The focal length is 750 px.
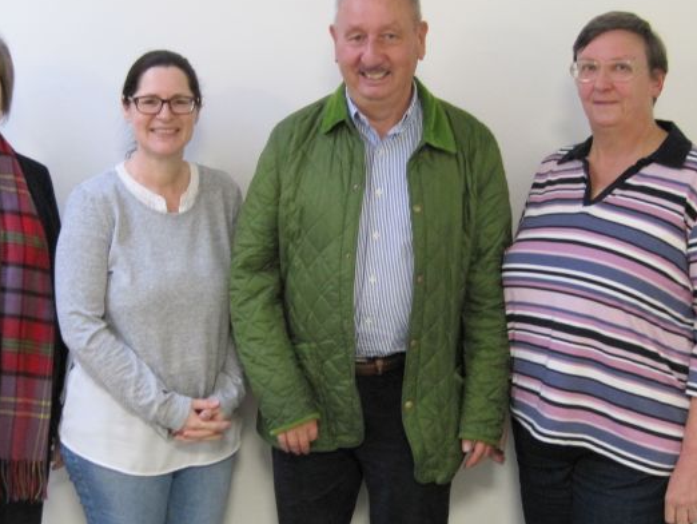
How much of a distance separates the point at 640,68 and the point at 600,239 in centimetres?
34

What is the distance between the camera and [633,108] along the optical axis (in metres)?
1.46

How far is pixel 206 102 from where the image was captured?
6.48 feet

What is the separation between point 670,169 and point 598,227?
0.56 ft

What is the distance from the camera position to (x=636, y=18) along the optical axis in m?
1.49

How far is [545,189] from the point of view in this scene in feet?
5.36

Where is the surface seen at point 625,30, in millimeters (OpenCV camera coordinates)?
(537, -449, 1469)

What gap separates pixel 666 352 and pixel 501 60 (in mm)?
836

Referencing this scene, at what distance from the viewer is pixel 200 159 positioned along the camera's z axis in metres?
2.01

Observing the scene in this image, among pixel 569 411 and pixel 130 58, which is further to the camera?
pixel 130 58

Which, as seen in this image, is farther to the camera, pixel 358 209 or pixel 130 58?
pixel 130 58

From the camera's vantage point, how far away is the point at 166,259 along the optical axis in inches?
63.3

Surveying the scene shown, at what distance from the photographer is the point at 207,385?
1669 mm

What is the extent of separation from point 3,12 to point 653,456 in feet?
6.22

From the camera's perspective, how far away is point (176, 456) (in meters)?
1.67

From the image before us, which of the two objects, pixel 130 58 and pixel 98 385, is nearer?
pixel 98 385

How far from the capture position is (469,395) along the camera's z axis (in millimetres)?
1594

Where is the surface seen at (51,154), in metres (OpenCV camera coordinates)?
(-0.80, -0.29, 2.05)

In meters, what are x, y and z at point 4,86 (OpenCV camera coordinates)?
(-0.75, -0.38, 1.68)

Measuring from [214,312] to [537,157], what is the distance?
89 centimetres

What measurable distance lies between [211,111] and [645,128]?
42.0 inches
